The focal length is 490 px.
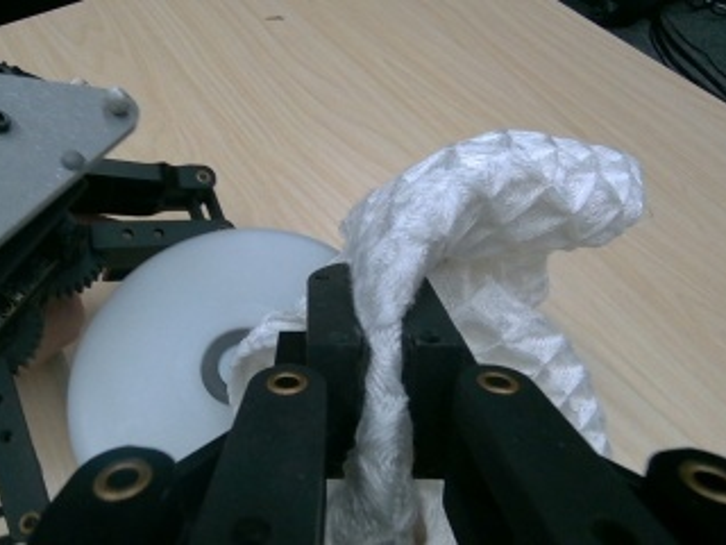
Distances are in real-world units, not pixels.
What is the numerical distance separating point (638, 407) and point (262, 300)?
20.7cm

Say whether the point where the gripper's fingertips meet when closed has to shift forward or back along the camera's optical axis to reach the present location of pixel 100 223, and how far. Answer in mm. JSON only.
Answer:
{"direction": "forward", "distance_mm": 40}

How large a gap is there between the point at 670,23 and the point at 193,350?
1.850 metres

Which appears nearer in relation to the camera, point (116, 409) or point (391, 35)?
point (116, 409)

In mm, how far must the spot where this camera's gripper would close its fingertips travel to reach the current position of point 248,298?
29

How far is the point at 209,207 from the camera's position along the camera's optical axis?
185 mm

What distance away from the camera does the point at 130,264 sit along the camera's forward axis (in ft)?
0.525

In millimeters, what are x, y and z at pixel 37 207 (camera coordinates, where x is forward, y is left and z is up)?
(90, 63, 13)

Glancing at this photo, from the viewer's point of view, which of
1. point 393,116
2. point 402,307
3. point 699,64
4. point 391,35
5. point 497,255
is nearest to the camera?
point 402,307

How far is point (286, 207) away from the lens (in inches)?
11.48

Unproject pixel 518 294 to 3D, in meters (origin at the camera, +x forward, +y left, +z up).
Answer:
(0.139, -0.042, -0.006)

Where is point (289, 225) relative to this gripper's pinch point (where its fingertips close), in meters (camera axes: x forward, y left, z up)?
(0.172, 0.042, 0.036)

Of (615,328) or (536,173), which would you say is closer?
(536,173)

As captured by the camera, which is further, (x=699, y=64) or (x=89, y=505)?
(x=699, y=64)

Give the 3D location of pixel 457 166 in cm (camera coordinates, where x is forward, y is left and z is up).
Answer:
(10.0, -1.8, 2.1)

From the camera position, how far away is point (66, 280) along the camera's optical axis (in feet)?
0.469

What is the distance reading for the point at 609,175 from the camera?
111 mm

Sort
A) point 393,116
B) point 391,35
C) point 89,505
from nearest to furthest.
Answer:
point 89,505
point 393,116
point 391,35

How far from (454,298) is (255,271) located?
52 millimetres

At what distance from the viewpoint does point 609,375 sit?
9.98 inches

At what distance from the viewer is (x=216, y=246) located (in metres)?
0.131

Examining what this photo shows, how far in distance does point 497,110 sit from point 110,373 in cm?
31.9

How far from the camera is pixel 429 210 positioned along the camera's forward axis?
95 mm

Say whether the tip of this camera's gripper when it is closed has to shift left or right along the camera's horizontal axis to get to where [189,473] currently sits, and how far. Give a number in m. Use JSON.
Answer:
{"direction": "left", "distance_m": 0.022}

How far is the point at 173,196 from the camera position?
0.172 m

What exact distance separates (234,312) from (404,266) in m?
0.051

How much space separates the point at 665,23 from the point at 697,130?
4.835 ft
